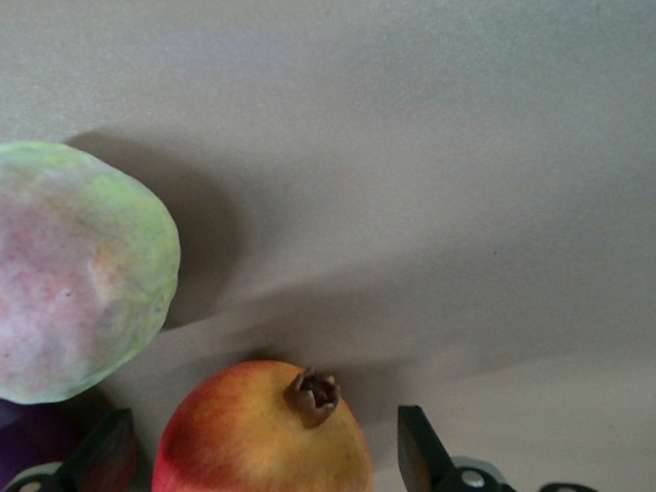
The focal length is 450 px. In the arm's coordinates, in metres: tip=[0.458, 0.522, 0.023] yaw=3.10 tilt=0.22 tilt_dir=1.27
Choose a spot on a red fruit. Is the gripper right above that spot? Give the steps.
Red fruit: at (261, 451)
Going straight down, the gripper lands at: (266, 416)
Error right in the picture ≈ 0.002 m
Error up in the picture ≈ 0.012 m, after correcting for the viewing angle (in raw pixels, the point is below the landing spot)
Picture right, in the arm's axes = (cos(yaw), sin(yaw)) = (cos(3.10), sin(3.10)) = (-0.999, 0.042)
Picture up, in the arm's axes = (-sin(yaw), cos(yaw)) = (-0.042, -0.999)
Move = error right × picture right + error up × picture up = 0.002 × (-0.999, 0.042) + 0.012 × (-0.042, -0.999) = (-0.003, -0.012) m
Goal = tip + move = (0.458, 0.522) + (-0.003, -0.012) = (0.455, 0.510) m
Distance to move = √((-0.003)² + (-0.012)²) = 0.012 m
Lined up (within 0.02 m)? 0.012 < 0.02, so yes
